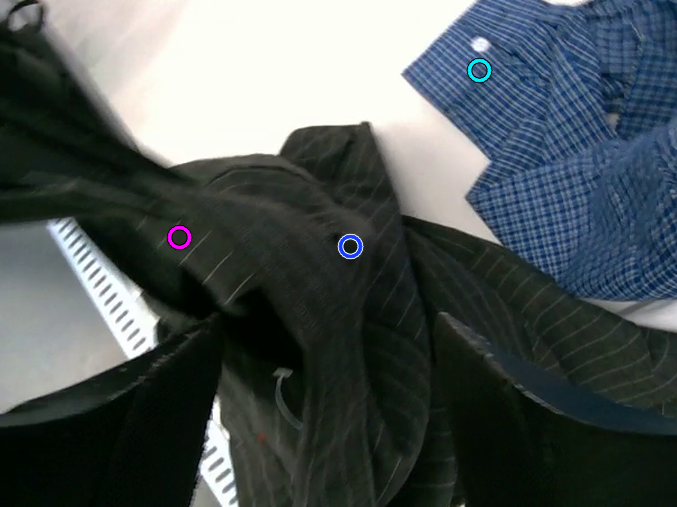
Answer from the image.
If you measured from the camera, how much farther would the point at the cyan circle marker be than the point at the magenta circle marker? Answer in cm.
~19.0 cm

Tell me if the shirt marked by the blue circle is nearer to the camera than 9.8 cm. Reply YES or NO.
NO

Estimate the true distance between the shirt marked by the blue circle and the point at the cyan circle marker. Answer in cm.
~24.8 cm

